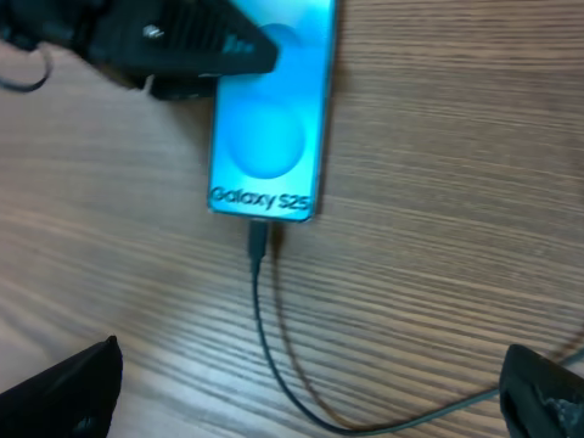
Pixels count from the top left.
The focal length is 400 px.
### From the jaws, how far left or right is the phone?
[A] 0.026 m left
[B] 0.026 m right
A

